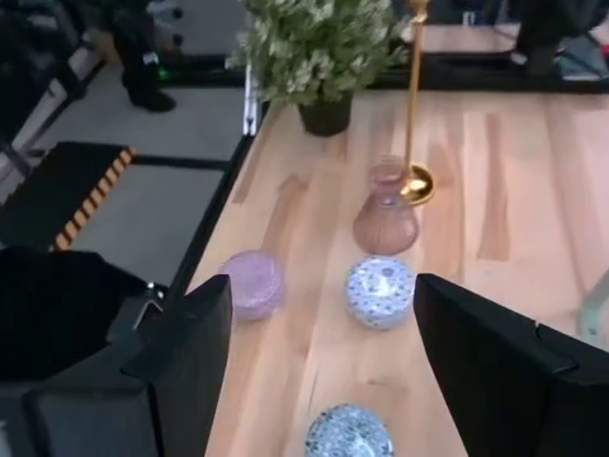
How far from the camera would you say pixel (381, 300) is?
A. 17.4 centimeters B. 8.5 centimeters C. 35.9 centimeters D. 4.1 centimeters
C

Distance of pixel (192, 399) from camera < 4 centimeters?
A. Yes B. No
B

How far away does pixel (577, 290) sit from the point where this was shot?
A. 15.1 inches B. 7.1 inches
A

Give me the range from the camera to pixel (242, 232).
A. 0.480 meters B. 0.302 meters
A

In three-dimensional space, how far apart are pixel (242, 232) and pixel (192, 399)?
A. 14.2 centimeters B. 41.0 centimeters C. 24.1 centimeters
B

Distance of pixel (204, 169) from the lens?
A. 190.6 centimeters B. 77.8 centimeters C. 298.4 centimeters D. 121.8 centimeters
A

